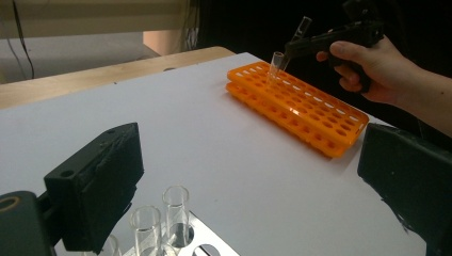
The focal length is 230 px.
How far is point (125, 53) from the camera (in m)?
2.009
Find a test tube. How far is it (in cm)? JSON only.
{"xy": [178, 237], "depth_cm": 15.0}
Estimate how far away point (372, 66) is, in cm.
34.1
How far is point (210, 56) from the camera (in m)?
0.651
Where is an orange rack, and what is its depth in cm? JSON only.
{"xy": [324, 121], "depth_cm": 36.3}
